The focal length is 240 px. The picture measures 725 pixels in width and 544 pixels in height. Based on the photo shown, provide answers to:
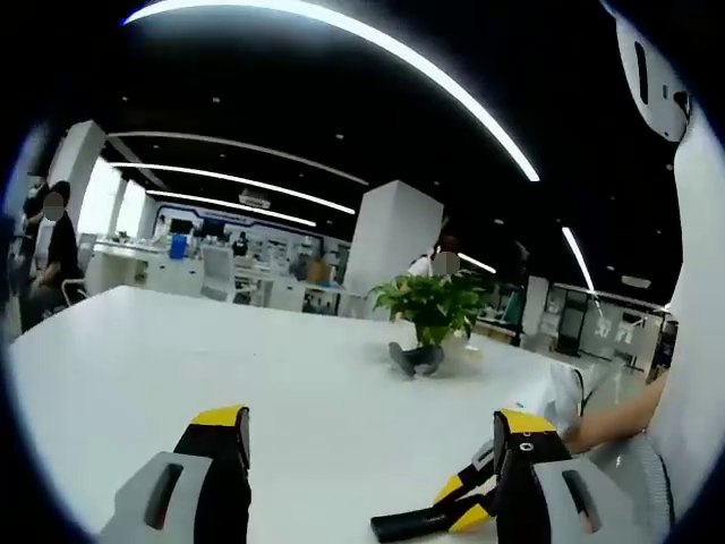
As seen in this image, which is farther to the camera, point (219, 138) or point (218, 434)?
point (219, 138)

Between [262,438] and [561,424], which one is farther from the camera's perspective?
[262,438]

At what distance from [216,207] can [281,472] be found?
562.4 cm

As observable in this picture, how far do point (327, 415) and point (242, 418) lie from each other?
1.051 feet

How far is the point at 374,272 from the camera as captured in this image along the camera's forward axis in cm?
327.6

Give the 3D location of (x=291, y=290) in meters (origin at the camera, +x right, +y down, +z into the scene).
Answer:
(-0.972, -0.029, 2.674)

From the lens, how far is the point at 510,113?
1.288 metres

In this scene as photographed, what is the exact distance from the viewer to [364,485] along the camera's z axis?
222 mm

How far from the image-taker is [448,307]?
0.665 m

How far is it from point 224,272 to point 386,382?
72.93 inches

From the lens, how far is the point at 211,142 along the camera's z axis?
8.078ft

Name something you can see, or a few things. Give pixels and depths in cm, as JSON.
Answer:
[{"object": "potted plant", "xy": [431, 312], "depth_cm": 71.1}]

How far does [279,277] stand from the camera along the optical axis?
8.915 feet

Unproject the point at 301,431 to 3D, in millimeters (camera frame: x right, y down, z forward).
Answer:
(-111, 208, 307)

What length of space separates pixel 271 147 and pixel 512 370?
3.802 meters

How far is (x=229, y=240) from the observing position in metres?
4.380

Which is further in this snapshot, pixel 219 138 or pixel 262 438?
pixel 219 138

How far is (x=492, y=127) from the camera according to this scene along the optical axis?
1.364 m
